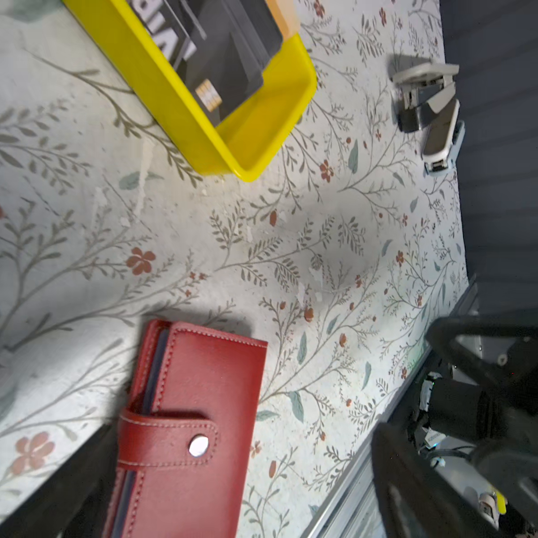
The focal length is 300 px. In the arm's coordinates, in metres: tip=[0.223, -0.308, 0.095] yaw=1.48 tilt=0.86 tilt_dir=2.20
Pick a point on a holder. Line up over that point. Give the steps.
Holder: pixel (190, 429)
Where the gripper would land: (158, 392)
Offset right in the image ≈ 0.014 m
Offset up in the image ≈ -0.018 m
Image right, in the arm's axes = (cos(yaw), sin(yaw)) = (cos(1.48), sin(1.48)) = (0.091, 0.996)
Image up, in the arm's axes = (-sin(yaw), cos(yaw)) = (-0.996, 0.091)
Move = offset right × image right + offset up × image up = 0.014 × (0.091, 0.996) + (-0.018) × (-0.996, 0.091) = (0.019, 0.012) m
Target = tip + move = (0.223, -0.308) + (0.019, 0.012) = (0.242, -0.296) m
Distance to move = √(0.019² + 0.012²) = 0.022 m
Lined up to begin with (within 0.02 m)? 0.022 ≥ 0.02, so no
